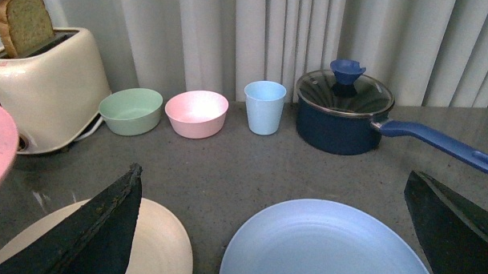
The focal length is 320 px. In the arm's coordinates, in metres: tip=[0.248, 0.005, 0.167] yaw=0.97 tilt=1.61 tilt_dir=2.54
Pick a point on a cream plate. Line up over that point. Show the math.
Cream plate: pixel (160, 249)
Where the gripper would land: below the image
Offset right in the image ≈ -0.112 m
Offset up in the image ≈ 0.172 m
Image right, in the arm's axes = (cos(yaw), sin(yaw)) = (cos(0.97), sin(0.97)) = (0.565, 0.825)
Image up, in the arm's axes = (-sin(yaw), cos(yaw)) = (-0.825, 0.565)
Move = offset right × image right + offset up × image up = -0.112 × (0.565, 0.825) + 0.172 × (-0.825, 0.565) = (-0.205, 0.005) m
Goal = tip + move = (0.248, 0.005) + (-0.205, 0.005) = (0.043, 0.010) m
Length of the move = √((-0.205)² + 0.005²) = 0.205 m
Lined up already (within 0.02 m)? 0.205 ≥ 0.02, so no
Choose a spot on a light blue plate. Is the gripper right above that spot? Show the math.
Light blue plate: pixel (324, 252)
Where the gripper would land: below the image
Offset right in the image ≈ 0.081 m
Offset up in the image ≈ 0.177 m
Image right, in the arm's axes = (cos(yaw), sin(yaw)) = (cos(0.97), sin(0.97)) = (0.565, 0.825)
Image up, in the arm's axes = (-sin(yaw), cos(yaw)) = (-0.825, 0.565)
Move = offset right × image right + offset up × image up = 0.081 × (0.565, 0.825) + 0.177 × (-0.825, 0.565) = (-0.100, 0.167) m
Goal = tip + move = (0.248, 0.005) + (-0.100, 0.167) = (0.148, 0.172) m
Length of the move = √((-0.100)² + 0.167²) = 0.195 m
Lined up (within 0.02 m)? 0.195 ≥ 0.02, so no
